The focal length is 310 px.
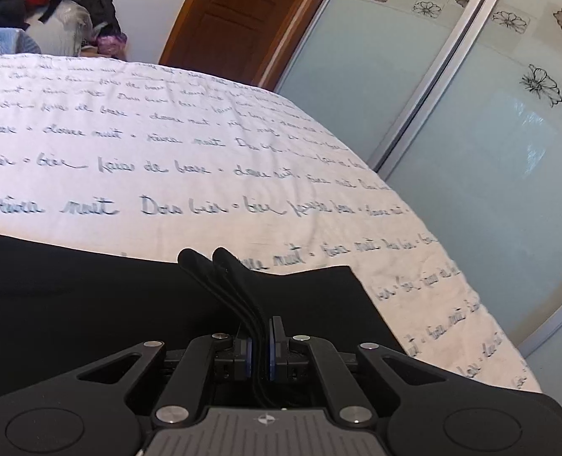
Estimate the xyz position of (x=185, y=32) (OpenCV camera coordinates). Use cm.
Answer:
(-70.6, -153.1, 200.4)

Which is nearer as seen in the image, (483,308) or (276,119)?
(483,308)

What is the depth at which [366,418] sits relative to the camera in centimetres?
5.6

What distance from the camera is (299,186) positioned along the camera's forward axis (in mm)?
411

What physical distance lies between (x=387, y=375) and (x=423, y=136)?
982 mm

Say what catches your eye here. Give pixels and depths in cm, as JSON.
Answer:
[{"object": "bedspread", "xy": [143, 146], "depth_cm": 32.2}, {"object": "pants", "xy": [39, 296], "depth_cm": 13.6}]

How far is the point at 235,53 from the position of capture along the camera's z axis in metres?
2.318

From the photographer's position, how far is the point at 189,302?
0.607 ft

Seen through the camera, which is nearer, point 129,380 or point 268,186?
point 129,380

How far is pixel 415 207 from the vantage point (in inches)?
35.80

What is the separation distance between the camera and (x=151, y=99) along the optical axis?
43.5cm

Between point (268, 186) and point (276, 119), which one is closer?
point (268, 186)

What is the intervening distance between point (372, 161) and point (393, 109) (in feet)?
0.660

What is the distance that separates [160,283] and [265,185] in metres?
0.209

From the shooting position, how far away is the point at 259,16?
216.5 centimetres

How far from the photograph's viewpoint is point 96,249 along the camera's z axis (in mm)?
192

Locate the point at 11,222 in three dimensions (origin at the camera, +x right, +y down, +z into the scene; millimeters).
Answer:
(-194, -8, 166)

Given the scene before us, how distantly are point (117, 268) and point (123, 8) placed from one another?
8.105 ft
